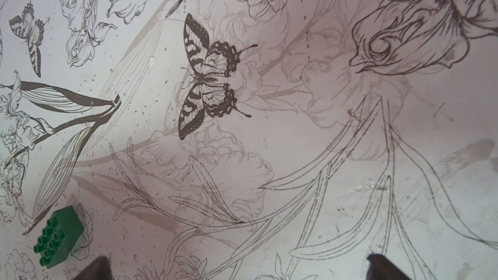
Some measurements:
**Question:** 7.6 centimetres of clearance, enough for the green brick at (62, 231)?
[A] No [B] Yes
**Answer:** B

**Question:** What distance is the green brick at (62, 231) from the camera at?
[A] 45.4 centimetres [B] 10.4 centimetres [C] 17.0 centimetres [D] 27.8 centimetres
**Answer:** D

